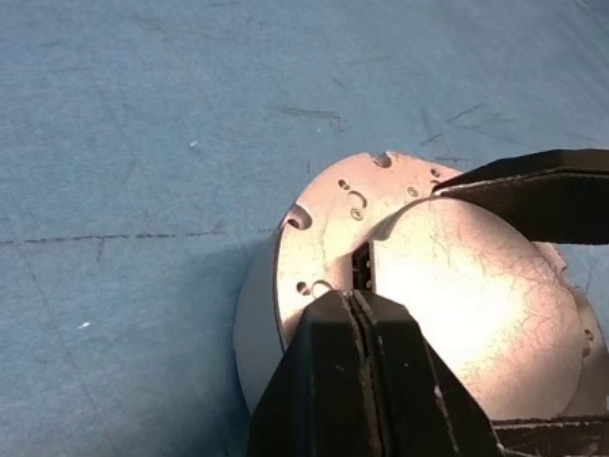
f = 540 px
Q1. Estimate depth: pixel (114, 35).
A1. 18.4 centimeters

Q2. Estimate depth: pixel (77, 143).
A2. 15.1 centimeters

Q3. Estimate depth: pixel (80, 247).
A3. 13.2 centimeters

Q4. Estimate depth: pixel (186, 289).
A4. 13.9 centimeters

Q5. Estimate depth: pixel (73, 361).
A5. 11.5 centimeters

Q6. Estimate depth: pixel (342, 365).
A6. 7.2 centimeters

